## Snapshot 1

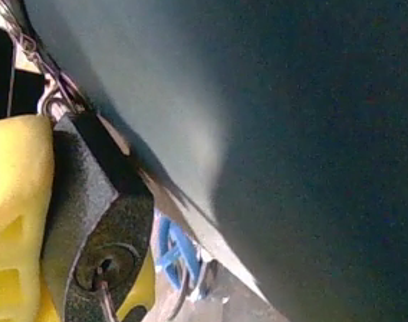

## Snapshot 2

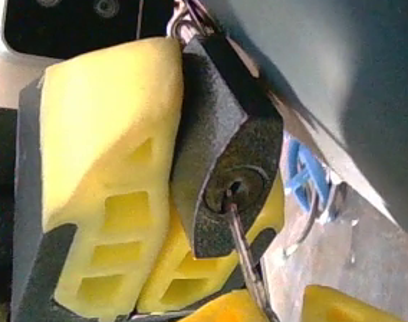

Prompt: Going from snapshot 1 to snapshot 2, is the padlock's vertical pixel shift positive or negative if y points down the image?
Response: Negative

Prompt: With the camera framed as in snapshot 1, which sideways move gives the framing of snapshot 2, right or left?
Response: Left

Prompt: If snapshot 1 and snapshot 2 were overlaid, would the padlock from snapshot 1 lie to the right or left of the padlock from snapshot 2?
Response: Left

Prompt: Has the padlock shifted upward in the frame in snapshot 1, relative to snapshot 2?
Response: No

